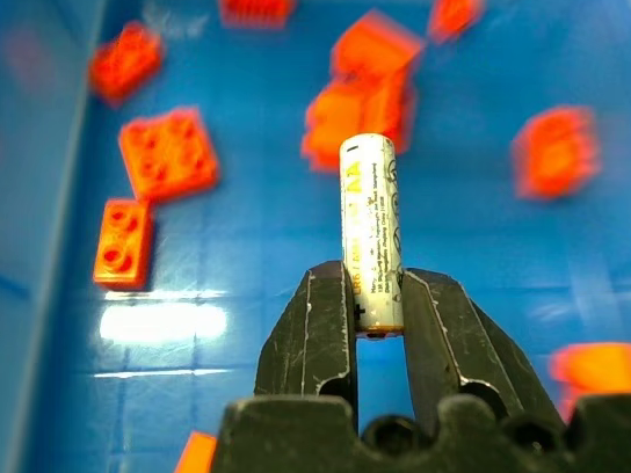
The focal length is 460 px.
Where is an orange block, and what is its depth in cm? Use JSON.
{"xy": [122, 259], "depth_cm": 15.5}
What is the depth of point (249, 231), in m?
0.176
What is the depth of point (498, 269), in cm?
18.1
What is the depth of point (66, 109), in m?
0.179
